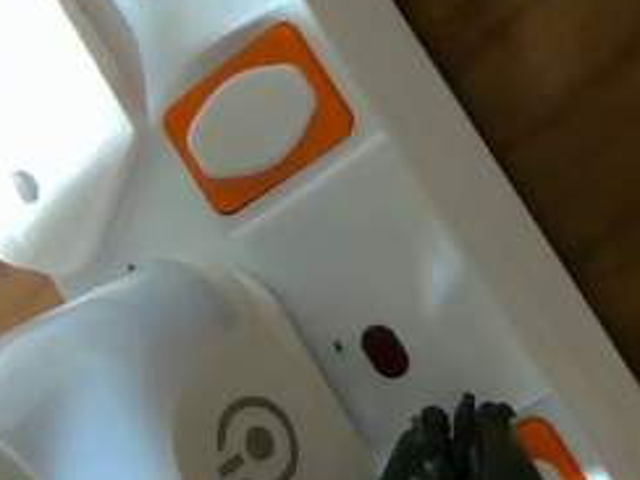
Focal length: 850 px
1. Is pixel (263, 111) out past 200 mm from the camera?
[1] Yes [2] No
2
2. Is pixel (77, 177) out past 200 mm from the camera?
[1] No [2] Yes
1
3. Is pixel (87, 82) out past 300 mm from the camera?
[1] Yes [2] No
2
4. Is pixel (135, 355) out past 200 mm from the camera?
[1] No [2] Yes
1
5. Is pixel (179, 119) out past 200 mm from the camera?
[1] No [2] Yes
1
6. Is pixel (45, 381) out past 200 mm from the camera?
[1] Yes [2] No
2
